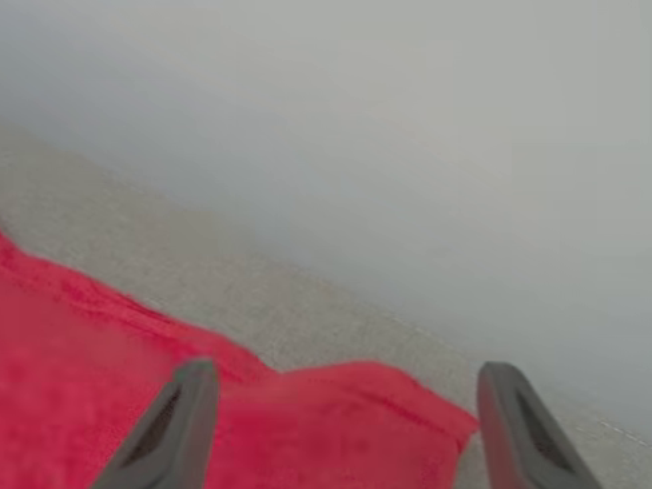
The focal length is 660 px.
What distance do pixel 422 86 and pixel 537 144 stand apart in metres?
0.08

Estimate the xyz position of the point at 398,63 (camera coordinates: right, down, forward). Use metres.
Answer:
(0.044, -0.109, 0.413)

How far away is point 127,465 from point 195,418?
0.043 ft

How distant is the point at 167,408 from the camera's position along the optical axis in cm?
9.2

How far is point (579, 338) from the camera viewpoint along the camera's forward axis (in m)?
0.48

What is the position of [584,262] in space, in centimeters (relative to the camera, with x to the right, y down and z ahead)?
(17.2, 1.2, 43.6)

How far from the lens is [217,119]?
527mm

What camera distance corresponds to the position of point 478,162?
0.43 metres

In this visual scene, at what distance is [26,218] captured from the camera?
0.36 m

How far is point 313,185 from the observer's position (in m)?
0.52

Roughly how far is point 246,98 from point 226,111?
0.03 meters

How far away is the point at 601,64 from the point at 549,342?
0.23 metres

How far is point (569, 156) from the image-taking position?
1.288ft

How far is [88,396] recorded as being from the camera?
0.964ft

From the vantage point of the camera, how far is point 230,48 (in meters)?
0.47

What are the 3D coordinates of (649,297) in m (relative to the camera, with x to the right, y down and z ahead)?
(0.214, 0.034, 0.427)
